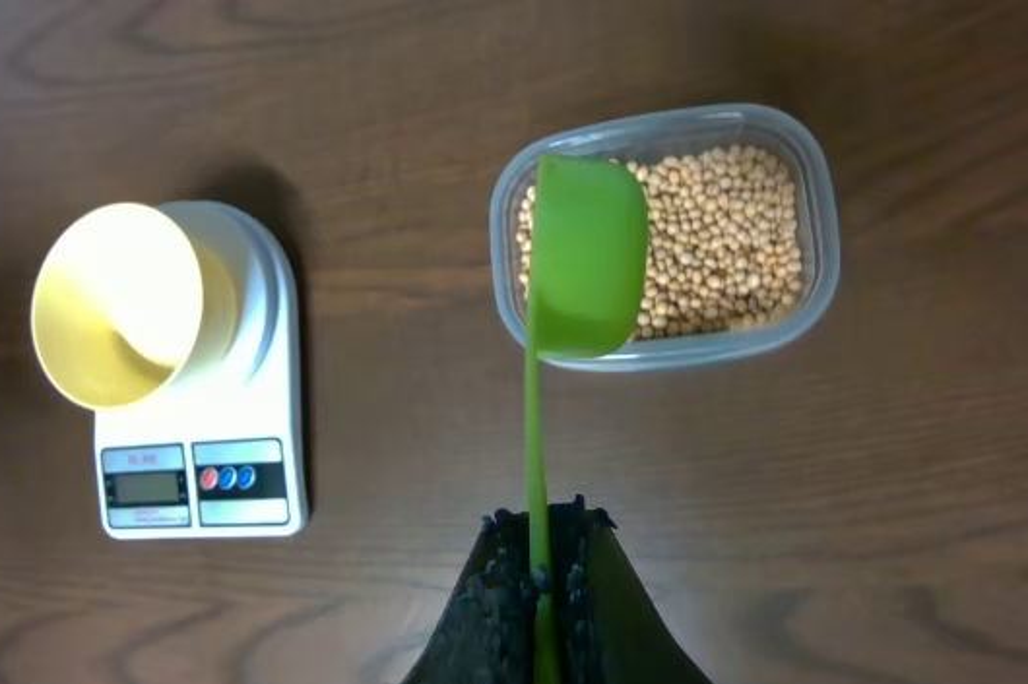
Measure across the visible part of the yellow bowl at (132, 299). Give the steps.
True size ≈ 12.1 cm
Edges: (35, 344), (218, 258)
Size in pixels = sqrt((218 - 35)^2 + (344 - 258)^2) = 202 px
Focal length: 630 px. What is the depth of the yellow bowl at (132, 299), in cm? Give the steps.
Distance = focal length * true size / size in pixels = 630 * 12.1 / 202 = 37.7 cm
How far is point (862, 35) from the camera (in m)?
0.353
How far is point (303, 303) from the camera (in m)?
0.422
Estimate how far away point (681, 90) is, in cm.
37.6
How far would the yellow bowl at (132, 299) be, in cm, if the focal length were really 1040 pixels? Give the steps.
Distance = focal length * true size / size in pixels = 1040 * 12.1 / 202 = 62.3 cm
